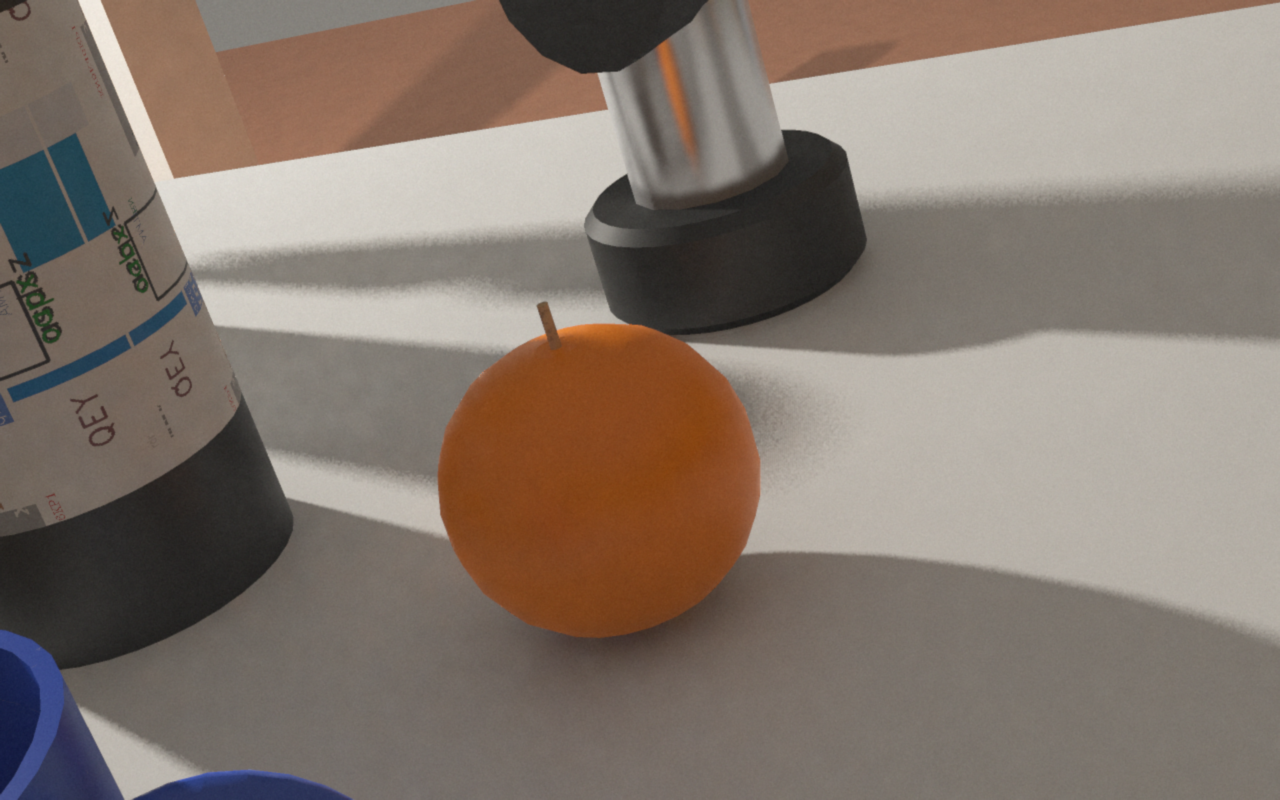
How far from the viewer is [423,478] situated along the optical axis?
0.480 meters

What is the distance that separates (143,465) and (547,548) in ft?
0.427

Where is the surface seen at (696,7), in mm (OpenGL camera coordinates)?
(16, 110, -485)

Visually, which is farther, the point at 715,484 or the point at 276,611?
the point at 276,611

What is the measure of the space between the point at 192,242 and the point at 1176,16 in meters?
2.860

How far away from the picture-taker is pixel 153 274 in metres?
0.425

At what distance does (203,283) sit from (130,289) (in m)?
0.293

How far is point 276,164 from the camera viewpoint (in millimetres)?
850

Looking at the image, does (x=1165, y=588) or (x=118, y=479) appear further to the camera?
(x=118, y=479)

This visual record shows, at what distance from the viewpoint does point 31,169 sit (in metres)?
0.395

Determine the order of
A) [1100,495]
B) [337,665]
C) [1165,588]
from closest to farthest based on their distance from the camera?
[1165,588], [1100,495], [337,665]

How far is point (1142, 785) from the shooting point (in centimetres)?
29.2

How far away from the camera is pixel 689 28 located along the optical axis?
490 millimetres

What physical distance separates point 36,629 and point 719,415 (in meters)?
0.192

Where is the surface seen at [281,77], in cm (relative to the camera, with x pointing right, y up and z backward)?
(-106.5, 95.8, -513.4)

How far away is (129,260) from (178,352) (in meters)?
0.027

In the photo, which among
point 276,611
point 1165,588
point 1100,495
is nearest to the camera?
point 1165,588

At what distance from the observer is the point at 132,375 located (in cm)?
41.9

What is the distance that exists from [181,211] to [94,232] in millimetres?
423

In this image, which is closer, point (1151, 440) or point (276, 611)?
point (1151, 440)

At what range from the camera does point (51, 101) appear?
398 millimetres

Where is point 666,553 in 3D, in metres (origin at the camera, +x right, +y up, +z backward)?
(0.005, -0.031, -0.348)

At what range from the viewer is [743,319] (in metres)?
0.508
